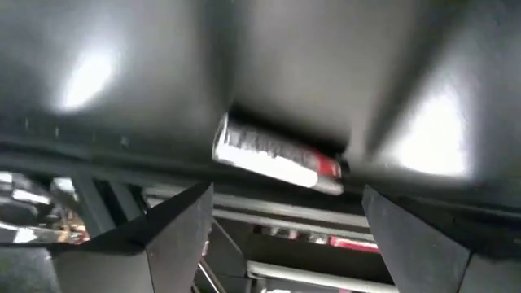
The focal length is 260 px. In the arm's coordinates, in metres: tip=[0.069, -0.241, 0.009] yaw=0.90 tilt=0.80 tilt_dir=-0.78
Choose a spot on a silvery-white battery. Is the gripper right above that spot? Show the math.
Silvery-white battery: at (248, 149)
Where the gripper would land: (288, 179)
Offset right in the image ≈ -0.016 m
Offset up in the image ≈ 0.017 m
Image right, in the arm's axes = (cos(yaw), sin(yaw)) = (cos(0.90), sin(0.90)) = (0.622, 0.783)
Image up, in the arm's axes = (-sin(yaw), cos(yaw)) = (-0.783, 0.622)
Move = offset right × image right + offset up × image up = -0.016 × (0.622, 0.783) + 0.017 × (-0.783, 0.622) = (-0.023, -0.002) m
Goal = tip + move = (0.069, -0.241) + (-0.023, -0.002) = (0.046, -0.243) m
Distance to move = √((-0.023)² + (-0.002)²) = 0.023 m
Lined up (within 0.02 m)? 0.023 ≥ 0.02, so no
